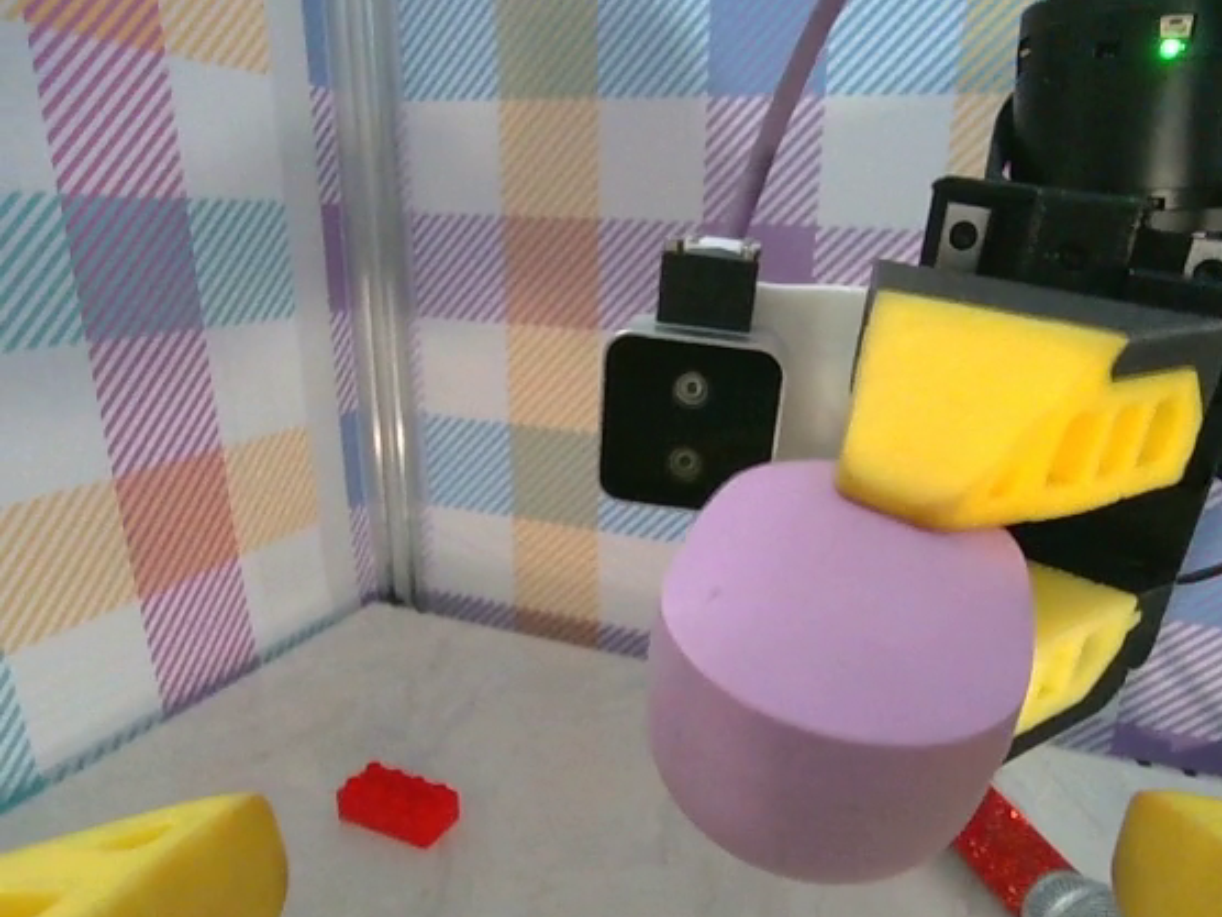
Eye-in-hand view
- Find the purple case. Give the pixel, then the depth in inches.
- (836,691), 3.2 inches
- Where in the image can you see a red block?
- (398,803)
